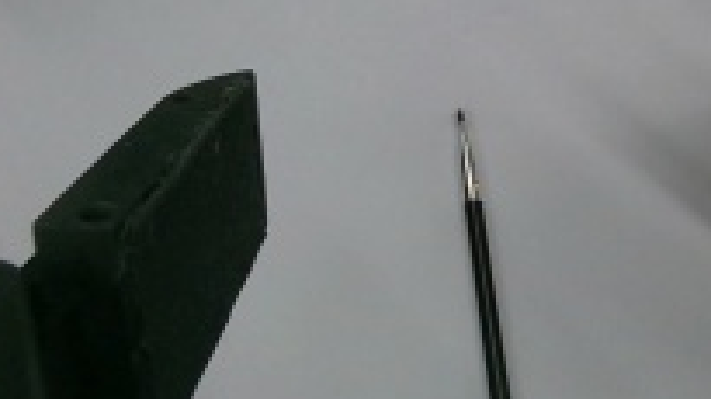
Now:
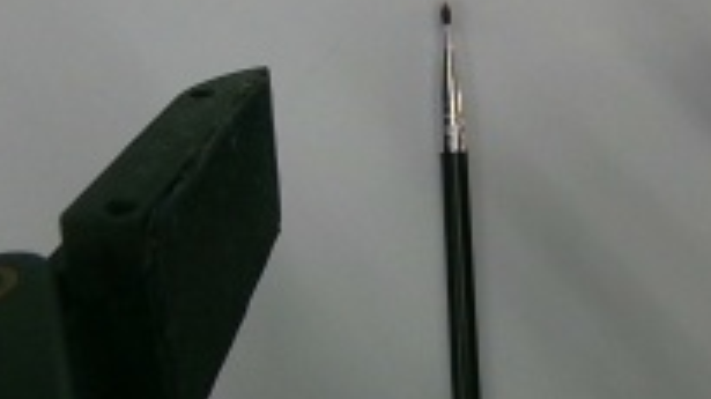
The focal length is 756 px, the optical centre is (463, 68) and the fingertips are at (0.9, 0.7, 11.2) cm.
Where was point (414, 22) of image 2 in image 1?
[439, 126]
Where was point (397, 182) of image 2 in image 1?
[433, 233]
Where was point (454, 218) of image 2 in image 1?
[477, 247]
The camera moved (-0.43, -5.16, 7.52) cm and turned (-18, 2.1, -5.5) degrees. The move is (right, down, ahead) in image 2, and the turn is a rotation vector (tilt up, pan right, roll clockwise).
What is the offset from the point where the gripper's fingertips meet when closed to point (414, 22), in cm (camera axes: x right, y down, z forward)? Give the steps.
Match in image 1: (439, 126)
Lens distortion: small
Corrected for the turn = (439, 126) rotated by (18, -2.1, 5.5) degrees = (416, -119)
Disparity in y = -119 - 22 = -141 px
Pixels from centre = -119 - 68 = -187 px
Depth = (focal length × move down - pixels from centre × move ahead) / disparity = (756 × (-5.16) - (-187) × 7.52) / (-141) = (-3900.96 - (-1406.24)) / (-141) = -2494.72 / (-141) = 17.7 cm
Right of the camera = (x - centre x) × depth / focal length = (414 - 463) × 17.7 / 756 = -1.1 cm
Down from the camera = (y - centre y) × depth / focal length = (22 - 68) × 17.7 / 756 = -1.1 cm
Offset = (right, down, depth) - fingertips = (-1.1, -1.1, 17.7) - (0.9, 0.7, 11.2) = (-2.0, -1.8, 6.5) cm
Would closing now pinch that exact spot? no
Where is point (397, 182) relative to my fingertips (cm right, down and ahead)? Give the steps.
Match in image 1: (433, 233)
Lens distortion: small
Corrected for the turn = (433, 233) rotated by (18, -2.1, 5.5) degrees = (402, -12)
Disparity in y = -12 - 182 = -194 px
Pixels from centre = -12 - 68 = -80 px
Depth = (focal length × move down - pixels from centre × move ahead) / disparity = (756 × (-5.16) - (-80) × 7.52) / (-194) = (-3900.96 - (-601.6)) / (-194) = -3299.36 / (-194) = 17.0 cm
Right of the camera = (x - centre x) × depth / focal length = (397 - 463) × 17.0 / 756 = -1.5 cm
Down from the camera = (y - centre y) × depth / focal length = (182 - 68) × 17.0 / 756 = 2.6 cm
Offset = (right, down, depth) - fingertips = (-1.5, 2.6, 17.0) - (0.9, 0.7, 11.2) = (-2.4, 1.9, 5.8) cm
Would closing now pinch that exact spot? no
